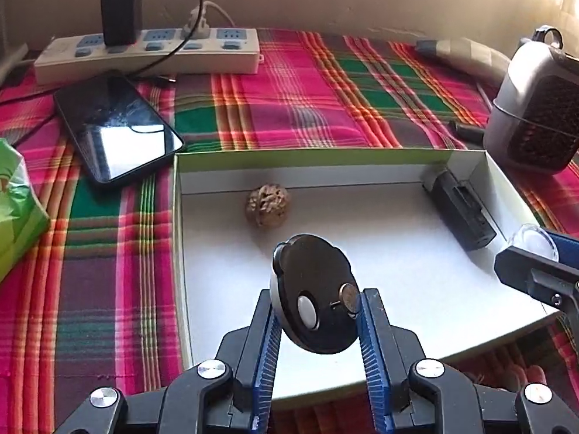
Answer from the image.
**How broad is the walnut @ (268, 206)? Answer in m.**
About 0.025 metres.

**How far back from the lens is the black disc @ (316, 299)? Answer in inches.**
About 4.3 inches.

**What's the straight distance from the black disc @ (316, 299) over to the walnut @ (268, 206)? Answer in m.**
About 0.104 metres.

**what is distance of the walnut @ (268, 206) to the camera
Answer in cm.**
About 20.6 centimetres.

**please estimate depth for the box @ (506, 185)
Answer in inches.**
About 10.1 inches.

